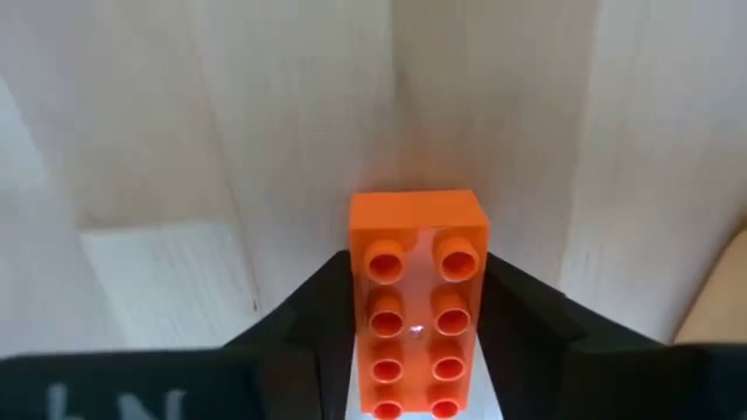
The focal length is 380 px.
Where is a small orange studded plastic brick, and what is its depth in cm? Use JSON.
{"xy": [418, 231], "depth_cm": 8.4}
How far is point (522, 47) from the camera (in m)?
0.089
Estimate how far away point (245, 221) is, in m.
0.105
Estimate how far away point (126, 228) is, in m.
0.105
